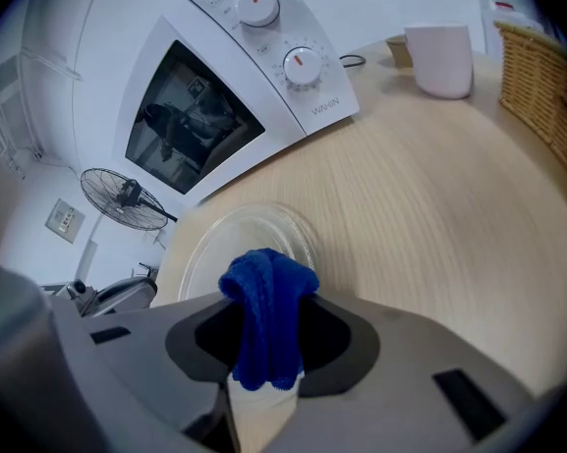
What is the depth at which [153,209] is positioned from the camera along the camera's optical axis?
1033 mm

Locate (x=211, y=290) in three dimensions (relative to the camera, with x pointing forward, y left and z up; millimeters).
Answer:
(183, 96, -88)

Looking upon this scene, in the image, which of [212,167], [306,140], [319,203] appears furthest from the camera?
[212,167]

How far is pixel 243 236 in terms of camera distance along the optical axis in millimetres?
196

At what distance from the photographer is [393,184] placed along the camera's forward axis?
11.2cm

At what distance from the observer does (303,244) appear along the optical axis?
14.0 cm

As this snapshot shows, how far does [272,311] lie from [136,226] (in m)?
2.640

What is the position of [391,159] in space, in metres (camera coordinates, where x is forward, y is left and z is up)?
(0.121, -0.107, 0.064)

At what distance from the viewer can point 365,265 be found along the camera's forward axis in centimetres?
10.2

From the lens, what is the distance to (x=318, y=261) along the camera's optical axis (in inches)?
4.88

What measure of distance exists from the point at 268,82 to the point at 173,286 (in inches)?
15.39

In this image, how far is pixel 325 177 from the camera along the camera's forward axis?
160mm

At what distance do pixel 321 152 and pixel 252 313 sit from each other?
19.3 centimetres

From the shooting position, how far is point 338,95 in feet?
0.443

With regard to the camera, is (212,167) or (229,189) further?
(229,189)

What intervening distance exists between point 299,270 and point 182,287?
0.826ft

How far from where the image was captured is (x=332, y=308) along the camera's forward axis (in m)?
0.077

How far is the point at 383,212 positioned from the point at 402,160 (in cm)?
6.0

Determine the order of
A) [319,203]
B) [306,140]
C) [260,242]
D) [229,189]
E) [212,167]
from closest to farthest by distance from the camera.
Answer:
[319,203] < [260,242] < [306,140] < [212,167] < [229,189]

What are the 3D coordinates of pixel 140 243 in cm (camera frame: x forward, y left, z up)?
(175.2, 222.0, -29.9)

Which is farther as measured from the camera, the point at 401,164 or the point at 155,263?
the point at 155,263

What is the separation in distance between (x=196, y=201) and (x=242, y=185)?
0.164 meters

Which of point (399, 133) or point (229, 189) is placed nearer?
point (399, 133)
